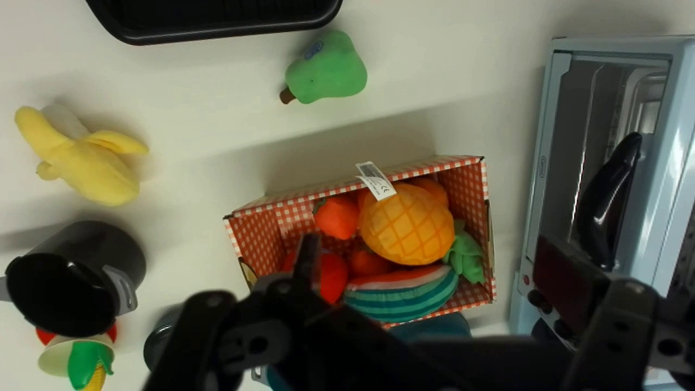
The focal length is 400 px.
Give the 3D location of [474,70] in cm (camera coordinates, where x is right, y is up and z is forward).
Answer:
(14.6, 14.6, 46.2)

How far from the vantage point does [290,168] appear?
48.2 cm

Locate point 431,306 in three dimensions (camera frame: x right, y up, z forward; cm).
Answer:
(8.9, -11.8, 42.9)

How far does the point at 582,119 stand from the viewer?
1.312 feet

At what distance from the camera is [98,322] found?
1.490 ft

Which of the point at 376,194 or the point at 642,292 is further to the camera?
the point at 376,194

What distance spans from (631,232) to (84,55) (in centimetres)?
54.3

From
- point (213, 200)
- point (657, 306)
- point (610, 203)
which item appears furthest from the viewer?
point (213, 200)

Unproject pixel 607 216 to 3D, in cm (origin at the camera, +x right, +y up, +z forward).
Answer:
(21.4, -1.6, 33.0)

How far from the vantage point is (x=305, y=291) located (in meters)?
0.11

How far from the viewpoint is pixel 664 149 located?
0.30 metres

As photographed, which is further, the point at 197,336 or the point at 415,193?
the point at 415,193

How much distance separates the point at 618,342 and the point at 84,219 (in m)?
0.54

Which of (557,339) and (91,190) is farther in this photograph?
(557,339)

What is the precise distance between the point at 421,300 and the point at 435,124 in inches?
8.16

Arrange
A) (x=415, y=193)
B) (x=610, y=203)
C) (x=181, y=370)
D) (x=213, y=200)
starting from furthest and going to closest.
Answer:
1. (x=213, y=200)
2. (x=415, y=193)
3. (x=610, y=203)
4. (x=181, y=370)

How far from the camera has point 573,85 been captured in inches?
15.88

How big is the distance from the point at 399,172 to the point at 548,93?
198 mm

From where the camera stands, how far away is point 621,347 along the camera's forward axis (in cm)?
8.5

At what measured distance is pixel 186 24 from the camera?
39.7cm

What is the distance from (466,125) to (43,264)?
515 mm

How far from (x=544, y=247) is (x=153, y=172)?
440mm

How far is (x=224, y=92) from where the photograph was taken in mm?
442
